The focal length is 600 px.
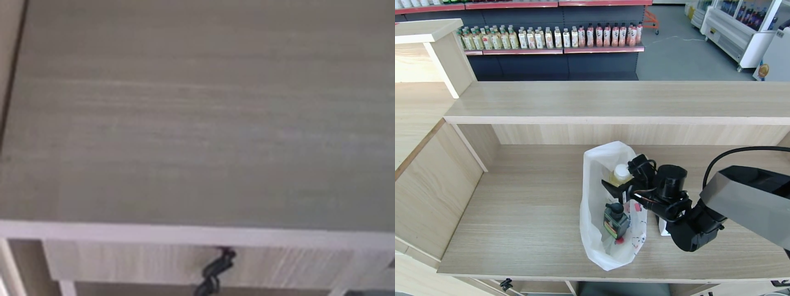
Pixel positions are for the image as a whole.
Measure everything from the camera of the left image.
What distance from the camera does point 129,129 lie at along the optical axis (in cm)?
47.7

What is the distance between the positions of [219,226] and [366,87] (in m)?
0.19

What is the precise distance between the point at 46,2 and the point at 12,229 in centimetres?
22.6

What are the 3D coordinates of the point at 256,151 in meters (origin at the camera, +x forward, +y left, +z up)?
(0.479, -0.044, -0.004)

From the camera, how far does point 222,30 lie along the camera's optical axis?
552 millimetres

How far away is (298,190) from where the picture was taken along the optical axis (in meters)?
0.46

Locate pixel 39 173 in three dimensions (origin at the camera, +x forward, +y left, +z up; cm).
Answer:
(44.5, 11.9, -2.0)

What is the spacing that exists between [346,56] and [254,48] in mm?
80

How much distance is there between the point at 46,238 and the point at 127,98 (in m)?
0.13

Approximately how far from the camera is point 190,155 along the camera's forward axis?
0.47 meters

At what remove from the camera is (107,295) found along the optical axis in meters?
1.02

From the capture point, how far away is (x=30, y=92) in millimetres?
487

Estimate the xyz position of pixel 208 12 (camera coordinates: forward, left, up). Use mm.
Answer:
(565, -8, 123)

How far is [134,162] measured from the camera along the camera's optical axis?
0.46m

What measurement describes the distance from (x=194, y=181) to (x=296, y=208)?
77 millimetres

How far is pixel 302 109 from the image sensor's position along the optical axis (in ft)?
1.67

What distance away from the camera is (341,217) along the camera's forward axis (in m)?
0.45
